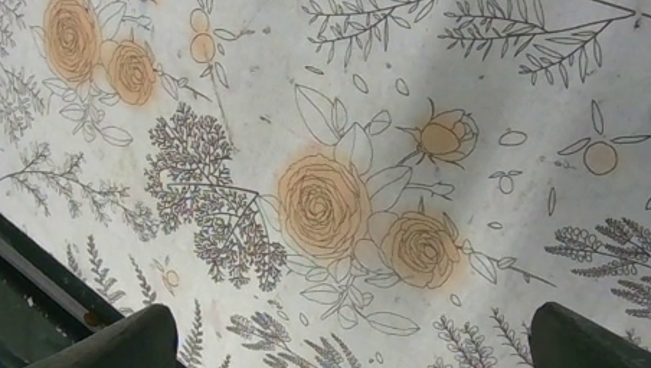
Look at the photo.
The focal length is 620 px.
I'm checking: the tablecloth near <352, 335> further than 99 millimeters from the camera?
Yes.
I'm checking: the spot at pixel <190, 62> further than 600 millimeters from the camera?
No.
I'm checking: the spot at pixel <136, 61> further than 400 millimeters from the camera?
No.
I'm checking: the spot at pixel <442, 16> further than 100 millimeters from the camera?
Yes.
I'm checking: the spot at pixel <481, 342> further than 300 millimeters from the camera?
No.
